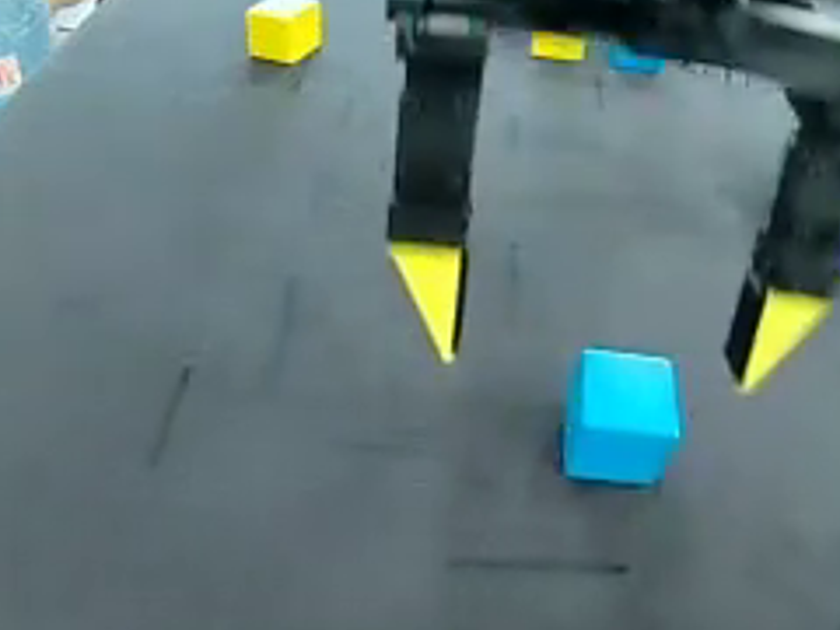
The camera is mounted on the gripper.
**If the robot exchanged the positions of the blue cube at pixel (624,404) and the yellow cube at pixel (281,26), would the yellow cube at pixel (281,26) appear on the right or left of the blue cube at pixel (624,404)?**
right

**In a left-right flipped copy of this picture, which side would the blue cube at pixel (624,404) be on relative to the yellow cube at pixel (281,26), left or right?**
left

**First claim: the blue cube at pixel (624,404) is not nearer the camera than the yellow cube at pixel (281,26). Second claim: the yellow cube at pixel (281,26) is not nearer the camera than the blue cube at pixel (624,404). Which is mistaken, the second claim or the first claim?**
the first claim

